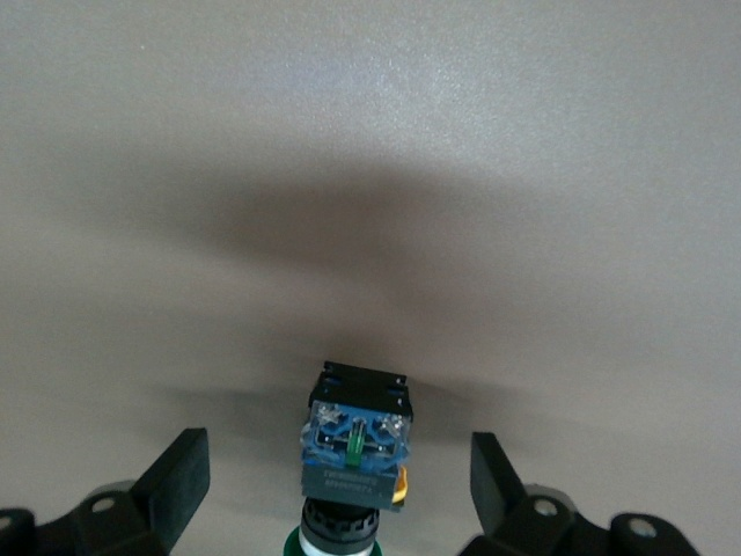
[request] distance left right from fingers to the green-capped button at (359, 447) in meters?
[reply] right by 0.006 meters
[request] What distance is the green-capped button at (359, 447) from the camera at?
A: 0.032 meters
B: 0.069 meters
C: 0.324 meters
D: 0.150 meters
[reply] D
